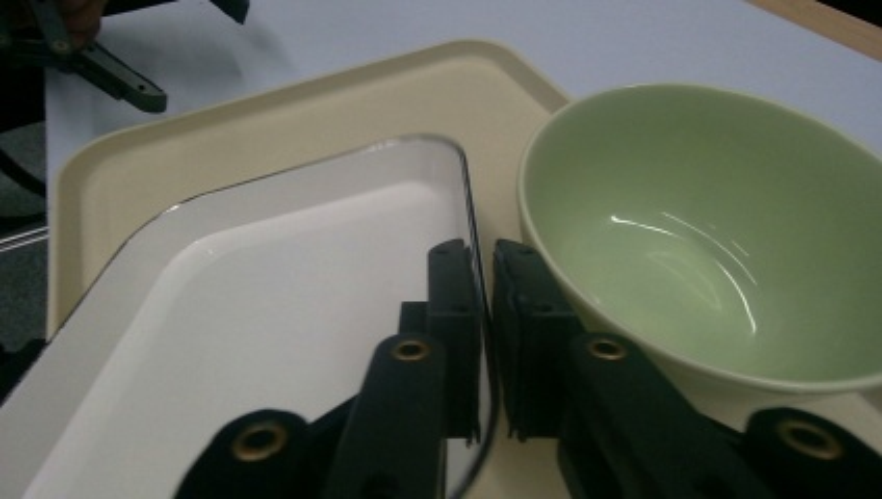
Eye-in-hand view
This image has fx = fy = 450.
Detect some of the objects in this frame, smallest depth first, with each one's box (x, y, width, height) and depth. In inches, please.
1. light green bowl: [518, 85, 364, 308]; 7.6 in
2. beige tray: [48, 42, 834, 457]; 11.0 in

